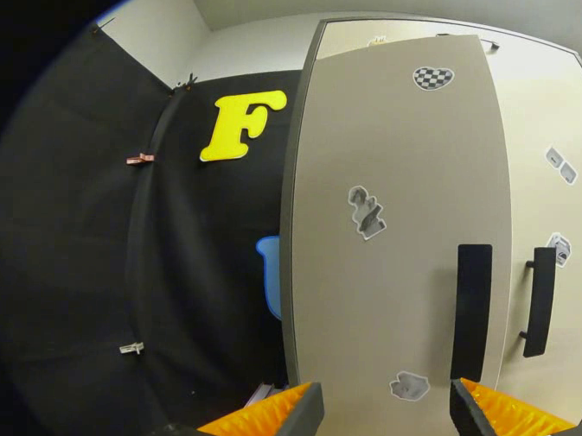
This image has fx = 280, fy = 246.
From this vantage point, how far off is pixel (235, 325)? Somewhere near 85.4 centimeters.
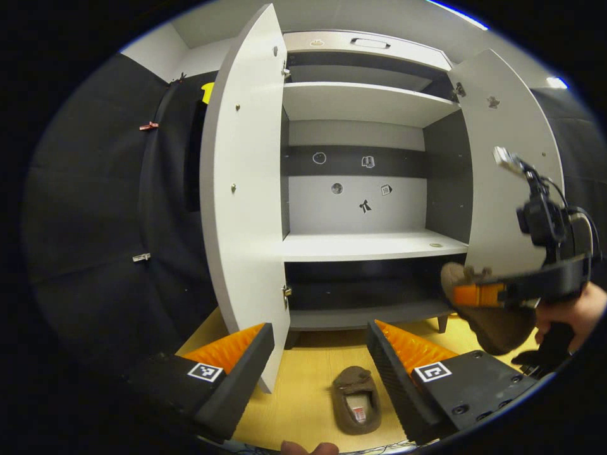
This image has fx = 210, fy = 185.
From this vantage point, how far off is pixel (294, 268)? Somewhere near 67.3 centimeters.
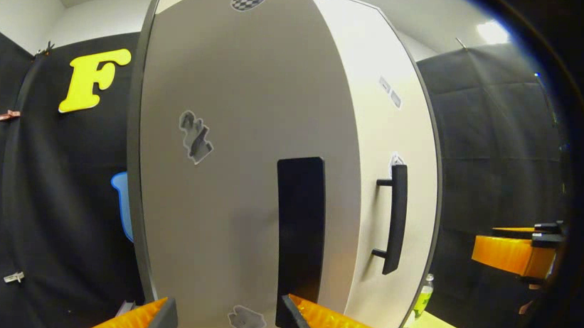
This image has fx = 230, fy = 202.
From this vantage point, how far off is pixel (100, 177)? Somewhere near 57.6 centimeters.
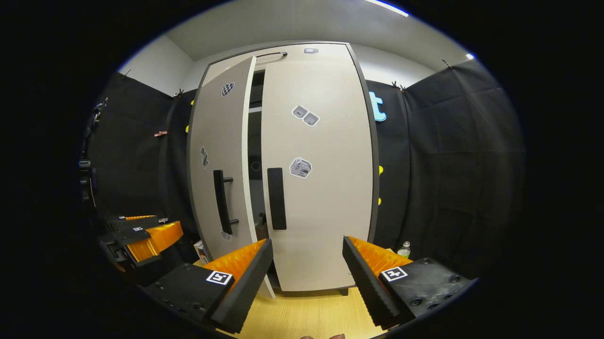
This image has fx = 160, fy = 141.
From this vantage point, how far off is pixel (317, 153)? Somewhere near 32.8 centimeters.
